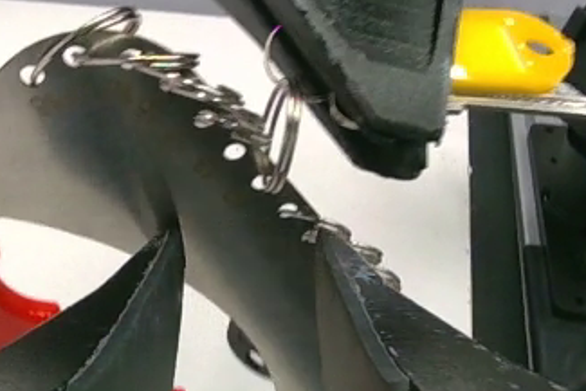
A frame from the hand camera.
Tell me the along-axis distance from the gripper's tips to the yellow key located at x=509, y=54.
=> 0.021 meters.
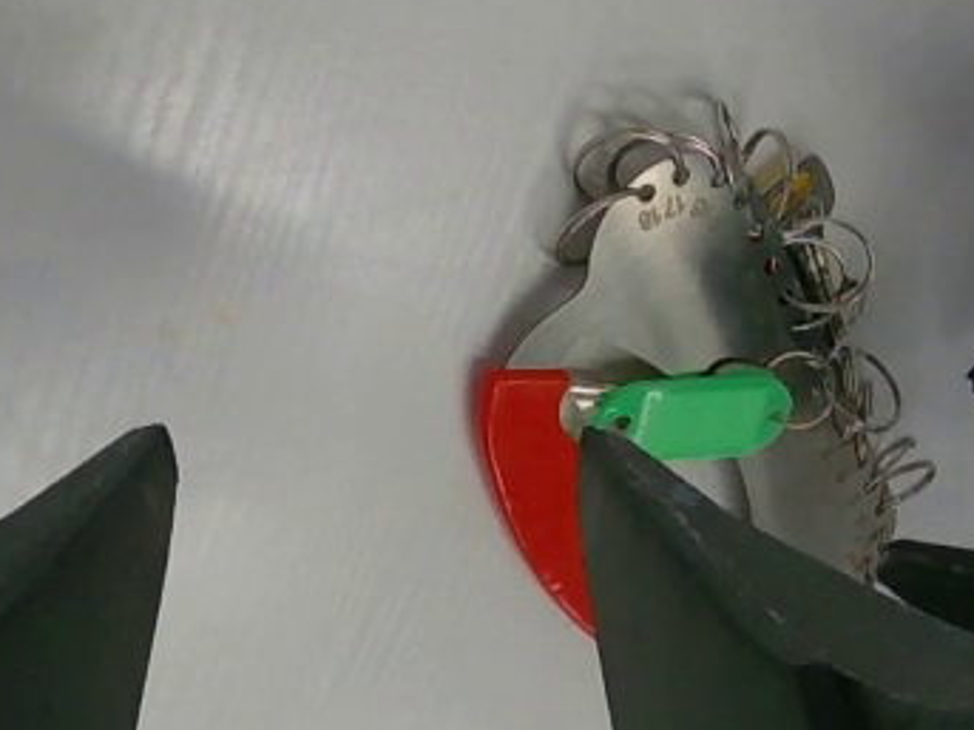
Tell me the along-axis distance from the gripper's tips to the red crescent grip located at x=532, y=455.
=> 0.047 meters.
